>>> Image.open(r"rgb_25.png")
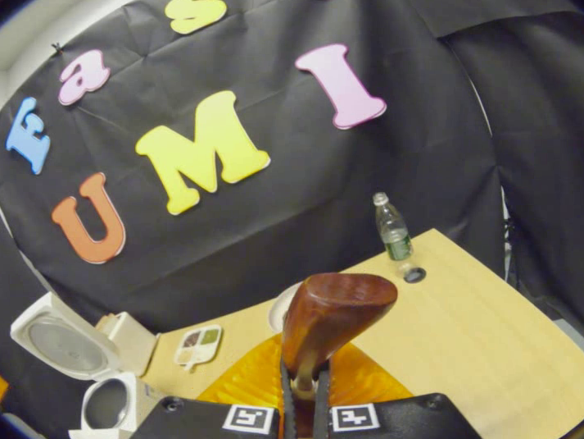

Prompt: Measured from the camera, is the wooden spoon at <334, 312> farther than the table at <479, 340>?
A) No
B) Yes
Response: A) No

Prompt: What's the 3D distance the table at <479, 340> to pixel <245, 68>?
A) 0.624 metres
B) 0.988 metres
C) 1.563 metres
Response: B) 0.988 metres

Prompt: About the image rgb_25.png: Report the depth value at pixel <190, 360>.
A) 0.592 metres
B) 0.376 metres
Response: A) 0.592 metres

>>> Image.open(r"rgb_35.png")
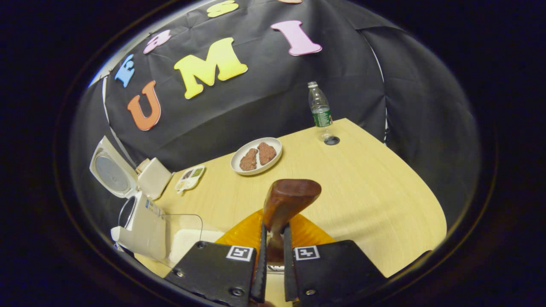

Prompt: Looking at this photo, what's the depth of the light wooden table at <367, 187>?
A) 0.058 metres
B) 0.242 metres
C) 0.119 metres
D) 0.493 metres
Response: B) 0.242 metres

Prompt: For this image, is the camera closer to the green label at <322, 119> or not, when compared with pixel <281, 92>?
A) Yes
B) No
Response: A) Yes

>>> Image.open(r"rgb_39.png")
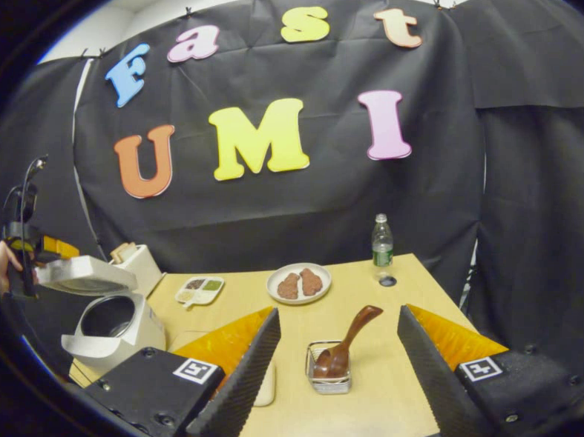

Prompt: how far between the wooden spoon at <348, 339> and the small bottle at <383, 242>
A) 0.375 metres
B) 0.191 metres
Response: A) 0.375 metres

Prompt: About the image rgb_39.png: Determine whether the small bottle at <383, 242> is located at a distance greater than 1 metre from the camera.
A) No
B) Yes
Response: A) No

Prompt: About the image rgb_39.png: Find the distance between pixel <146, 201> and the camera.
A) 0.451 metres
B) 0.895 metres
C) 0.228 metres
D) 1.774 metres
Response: B) 0.895 metres

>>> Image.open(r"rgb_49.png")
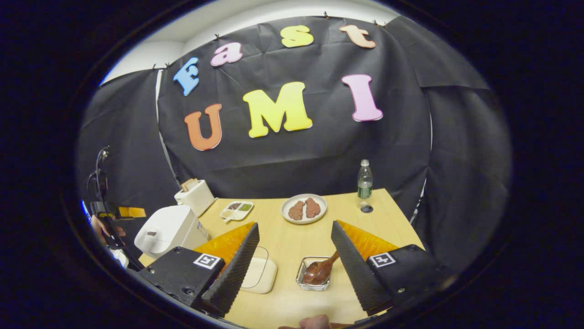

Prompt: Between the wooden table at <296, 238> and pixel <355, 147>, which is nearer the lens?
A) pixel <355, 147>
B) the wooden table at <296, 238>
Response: B) the wooden table at <296, 238>

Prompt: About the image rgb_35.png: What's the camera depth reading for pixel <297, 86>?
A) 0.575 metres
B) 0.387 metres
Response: A) 0.575 metres

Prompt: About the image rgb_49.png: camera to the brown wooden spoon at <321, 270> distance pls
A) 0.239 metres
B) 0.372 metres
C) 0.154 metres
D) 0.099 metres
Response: A) 0.239 metres

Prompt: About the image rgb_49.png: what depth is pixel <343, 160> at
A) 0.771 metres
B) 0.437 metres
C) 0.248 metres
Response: A) 0.771 metres

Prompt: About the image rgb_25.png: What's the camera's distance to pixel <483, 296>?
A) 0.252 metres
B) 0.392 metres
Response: B) 0.392 metres

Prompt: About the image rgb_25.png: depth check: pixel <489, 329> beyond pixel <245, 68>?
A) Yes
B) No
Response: B) No

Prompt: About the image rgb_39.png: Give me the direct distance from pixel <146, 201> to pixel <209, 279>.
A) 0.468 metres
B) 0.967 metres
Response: A) 0.468 metres

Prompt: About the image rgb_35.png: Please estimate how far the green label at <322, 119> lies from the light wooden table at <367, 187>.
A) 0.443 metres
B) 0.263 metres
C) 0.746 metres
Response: B) 0.263 metres

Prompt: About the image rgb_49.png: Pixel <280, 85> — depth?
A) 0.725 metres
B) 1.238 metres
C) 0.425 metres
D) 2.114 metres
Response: A) 0.725 metres

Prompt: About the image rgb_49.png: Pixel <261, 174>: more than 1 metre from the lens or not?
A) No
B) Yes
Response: A) No

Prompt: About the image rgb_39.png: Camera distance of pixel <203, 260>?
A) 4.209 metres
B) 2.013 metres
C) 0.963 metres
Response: C) 0.963 metres

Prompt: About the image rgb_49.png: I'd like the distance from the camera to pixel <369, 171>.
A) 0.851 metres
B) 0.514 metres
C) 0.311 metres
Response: B) 0.514 metres

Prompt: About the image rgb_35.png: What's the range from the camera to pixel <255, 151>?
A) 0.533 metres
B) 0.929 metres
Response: A) 0.533 metres

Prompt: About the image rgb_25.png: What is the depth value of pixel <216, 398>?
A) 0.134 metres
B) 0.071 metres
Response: B) 0.071 metres

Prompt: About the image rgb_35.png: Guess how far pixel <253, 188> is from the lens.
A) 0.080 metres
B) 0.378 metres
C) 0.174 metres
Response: B) 0.378 metres

